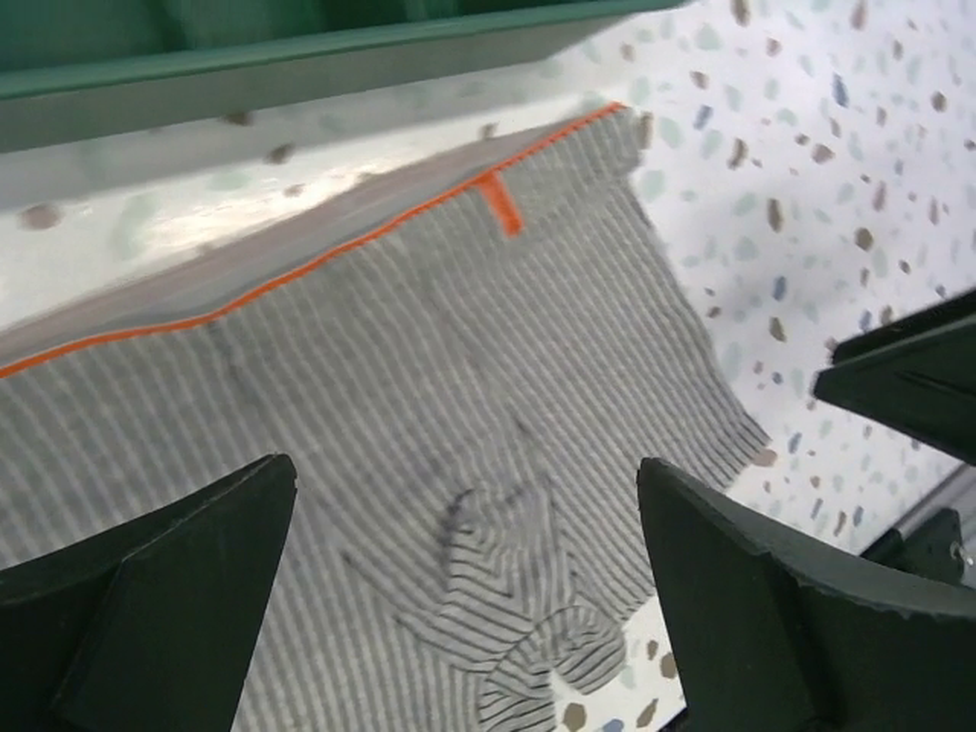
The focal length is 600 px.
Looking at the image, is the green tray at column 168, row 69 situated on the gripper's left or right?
left
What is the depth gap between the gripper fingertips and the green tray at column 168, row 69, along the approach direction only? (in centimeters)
6.8
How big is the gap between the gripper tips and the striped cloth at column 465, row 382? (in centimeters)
12.5
